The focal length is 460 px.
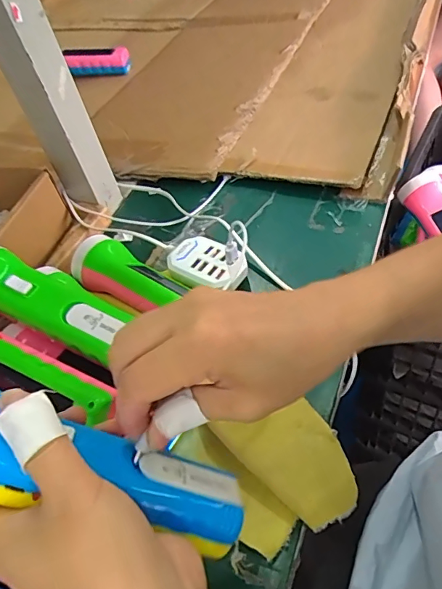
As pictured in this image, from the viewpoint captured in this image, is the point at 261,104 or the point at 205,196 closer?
the point at 205,196

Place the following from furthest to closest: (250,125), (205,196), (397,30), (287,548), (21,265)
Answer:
(397,30) > (250,125) > (205,196) > (21,265) > (287,548)

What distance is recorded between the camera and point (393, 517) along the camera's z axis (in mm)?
381

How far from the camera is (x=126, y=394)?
0.212 m

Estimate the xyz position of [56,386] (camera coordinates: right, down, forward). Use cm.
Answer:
(-10.8, 6.1, 30.6)

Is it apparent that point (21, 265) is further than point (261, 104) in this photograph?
No

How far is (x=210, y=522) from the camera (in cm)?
22.5

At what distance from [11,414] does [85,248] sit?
0.254 metres

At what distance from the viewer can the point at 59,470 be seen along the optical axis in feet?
0.612

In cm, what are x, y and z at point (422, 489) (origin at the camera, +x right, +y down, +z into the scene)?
(16.1, 15.7, 35.8)

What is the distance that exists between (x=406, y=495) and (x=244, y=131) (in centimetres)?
45.9

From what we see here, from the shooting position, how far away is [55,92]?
1.414 ft

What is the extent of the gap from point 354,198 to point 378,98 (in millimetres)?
192

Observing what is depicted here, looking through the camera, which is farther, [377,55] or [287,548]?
[377,55]

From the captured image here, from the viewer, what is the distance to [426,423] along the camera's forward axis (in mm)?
759

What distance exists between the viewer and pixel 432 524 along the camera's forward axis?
0.335 meters

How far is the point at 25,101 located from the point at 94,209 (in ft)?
0.409

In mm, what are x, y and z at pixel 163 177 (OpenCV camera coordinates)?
(-68, -141, 558)

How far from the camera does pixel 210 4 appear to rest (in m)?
0.922

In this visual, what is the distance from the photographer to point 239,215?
0.506 metres

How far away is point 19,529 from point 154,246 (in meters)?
0.325

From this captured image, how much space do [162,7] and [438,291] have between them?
95.8 centimetres

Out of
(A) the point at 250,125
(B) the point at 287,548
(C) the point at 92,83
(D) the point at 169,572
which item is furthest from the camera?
(C) the point at 92,83
